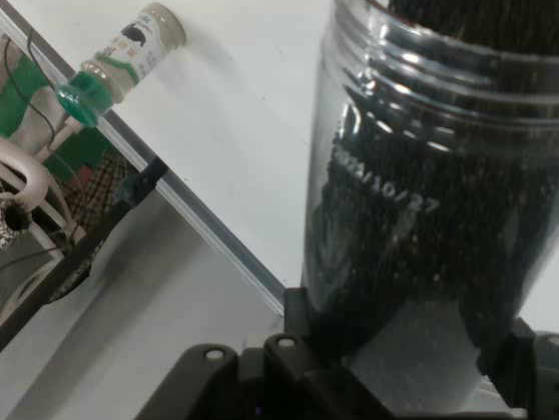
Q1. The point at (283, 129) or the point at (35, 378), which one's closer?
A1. point at (283, 129)

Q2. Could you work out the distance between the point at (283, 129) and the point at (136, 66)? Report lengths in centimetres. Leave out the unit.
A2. 12.5

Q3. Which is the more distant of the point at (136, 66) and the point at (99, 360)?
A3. point at (99, 360)

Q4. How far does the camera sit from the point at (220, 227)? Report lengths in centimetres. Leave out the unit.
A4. 99.9

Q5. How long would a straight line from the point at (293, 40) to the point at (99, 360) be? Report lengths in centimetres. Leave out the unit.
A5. 143.6

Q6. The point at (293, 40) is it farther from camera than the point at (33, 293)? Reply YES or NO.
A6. NO

